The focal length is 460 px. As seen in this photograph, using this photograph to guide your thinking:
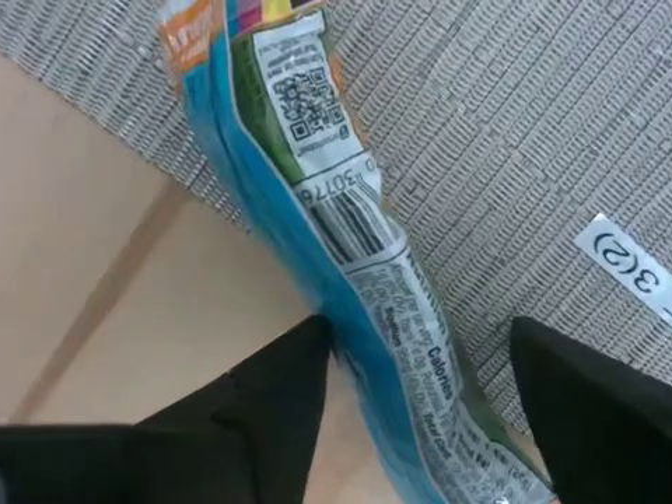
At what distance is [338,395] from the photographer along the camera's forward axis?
114mm

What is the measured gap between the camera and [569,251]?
0.332 feet

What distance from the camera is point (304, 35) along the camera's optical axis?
0.284 ft

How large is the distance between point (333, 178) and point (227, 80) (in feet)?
0.09

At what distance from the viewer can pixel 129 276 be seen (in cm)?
11.1

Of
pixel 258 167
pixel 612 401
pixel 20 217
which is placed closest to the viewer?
pixel 612 401

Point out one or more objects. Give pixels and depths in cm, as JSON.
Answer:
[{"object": "granola bar", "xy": [375, 286], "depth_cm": 8.7}, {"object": "grey mat", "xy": [587, 126], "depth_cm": 9.5}]

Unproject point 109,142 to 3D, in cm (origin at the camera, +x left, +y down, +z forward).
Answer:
(4.9, -2.4, 10.5)

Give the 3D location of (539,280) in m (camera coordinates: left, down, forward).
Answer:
(-0.048, 0.007, 0.103)

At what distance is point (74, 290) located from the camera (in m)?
0.11

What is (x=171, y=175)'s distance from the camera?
0.10m

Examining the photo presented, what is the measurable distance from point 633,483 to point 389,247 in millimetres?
53

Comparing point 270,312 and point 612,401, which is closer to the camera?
point 612,401

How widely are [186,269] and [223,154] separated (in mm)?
34

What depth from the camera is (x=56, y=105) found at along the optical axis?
104 mm

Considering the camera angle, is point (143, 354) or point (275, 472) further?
point (143, 354)

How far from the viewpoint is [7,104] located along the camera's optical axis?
0.343ft

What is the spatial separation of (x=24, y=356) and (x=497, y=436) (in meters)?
0.11
